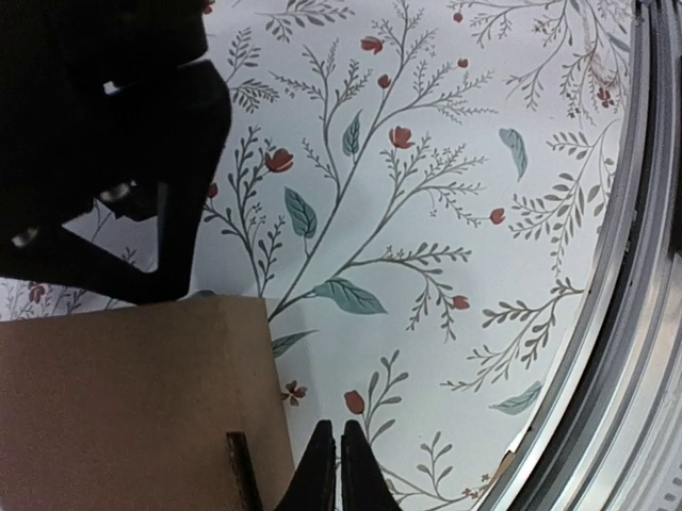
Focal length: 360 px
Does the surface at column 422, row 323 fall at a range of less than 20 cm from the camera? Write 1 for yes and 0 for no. 1
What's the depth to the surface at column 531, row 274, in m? 0.151 m.
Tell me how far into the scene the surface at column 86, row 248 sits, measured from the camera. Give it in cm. 7.6 cm.
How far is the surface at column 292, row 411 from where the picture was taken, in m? 0.139 m.
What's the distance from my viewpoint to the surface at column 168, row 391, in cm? 8.2 cm.
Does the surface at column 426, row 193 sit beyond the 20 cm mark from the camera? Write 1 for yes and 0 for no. 0
